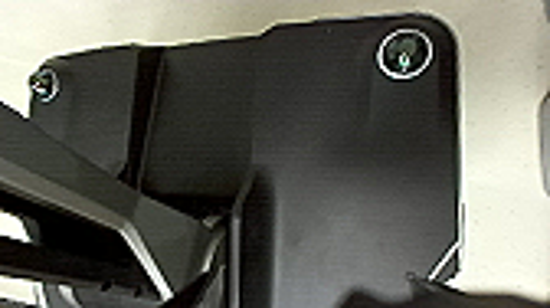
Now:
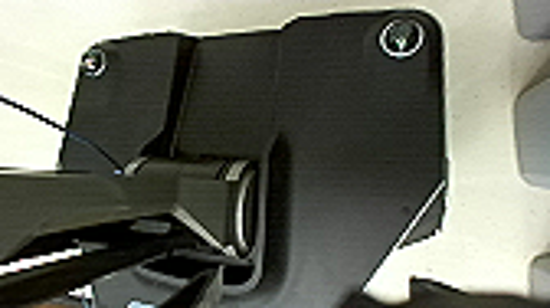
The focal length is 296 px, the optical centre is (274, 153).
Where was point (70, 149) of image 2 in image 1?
hidden
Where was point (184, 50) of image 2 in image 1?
[147, 66]
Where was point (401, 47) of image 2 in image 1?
[403, 67]
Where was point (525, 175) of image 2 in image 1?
out of view
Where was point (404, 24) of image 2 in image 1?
[407, 37]
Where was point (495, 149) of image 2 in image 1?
[516, 160]
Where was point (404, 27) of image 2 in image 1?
[407, 42]
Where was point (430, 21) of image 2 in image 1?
[440, 28]
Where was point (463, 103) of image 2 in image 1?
[478, 107]
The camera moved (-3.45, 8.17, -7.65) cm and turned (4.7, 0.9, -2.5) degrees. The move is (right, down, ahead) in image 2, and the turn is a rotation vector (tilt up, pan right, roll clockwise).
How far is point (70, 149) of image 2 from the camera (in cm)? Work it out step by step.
Match in image 1: hidden, so can't triangulate
Depth ~ 55.3 cm
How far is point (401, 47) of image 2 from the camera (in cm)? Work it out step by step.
Match in image 1: (403, 67)
Lens distortion: small
Without the rotation = (403, 67) rotated by (-4.7, -0.9, 2.5) degrees = (398, 99)
Disparity in y = 99 - 47 = 52 px
Pixels from centre = 99 - 153 = -54 px
Depth = (focal length * move down - pixels from centre * move ahead) / disparity = (296 * 8.17 - (-54) * (-7.65)) / 52 = (2418.32 - 413.1) / 52 = 2005.22 / 52 = 38.6 cm
